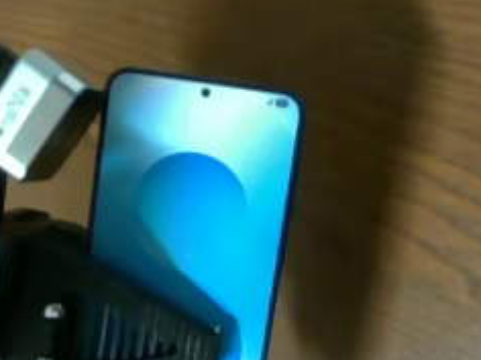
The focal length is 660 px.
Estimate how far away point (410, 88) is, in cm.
28.7
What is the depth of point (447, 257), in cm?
27.1
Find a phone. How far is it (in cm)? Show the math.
Position in the image: (196, 133)
Edges: (114, 267), (275, 290)
Apparent size = sqrt((275 - 114)**2 + (290 - 267)**2) = 163 px
Actual size ~ 6.2 cm
Distance from the camera = focal length * actual size / apparent size = 660 * 6.2 / 163 = 25.1 cm
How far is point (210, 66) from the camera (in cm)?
37.8
